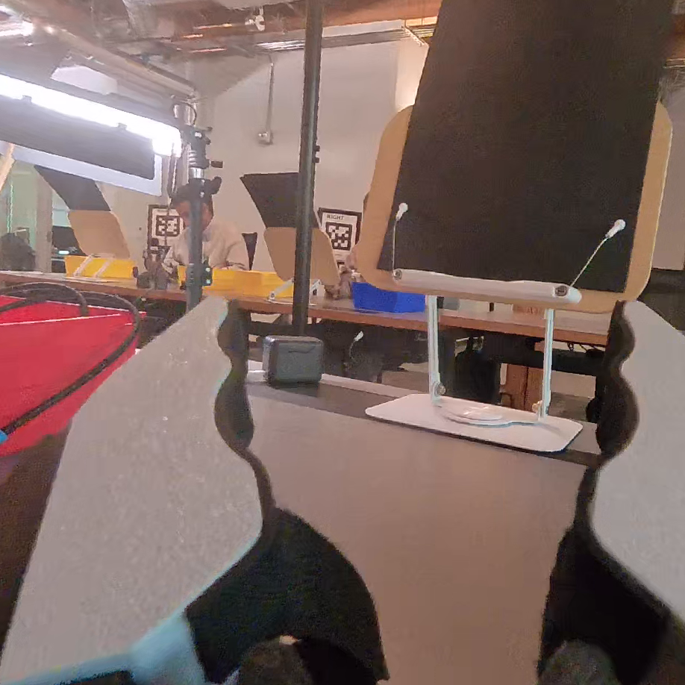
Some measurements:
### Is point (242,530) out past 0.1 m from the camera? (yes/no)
no

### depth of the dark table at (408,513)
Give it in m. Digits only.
0.416

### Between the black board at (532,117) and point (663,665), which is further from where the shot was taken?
black board at (532,117)

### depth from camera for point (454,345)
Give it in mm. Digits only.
2324

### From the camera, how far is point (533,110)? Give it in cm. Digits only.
64.5

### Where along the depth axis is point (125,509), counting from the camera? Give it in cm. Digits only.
8.1

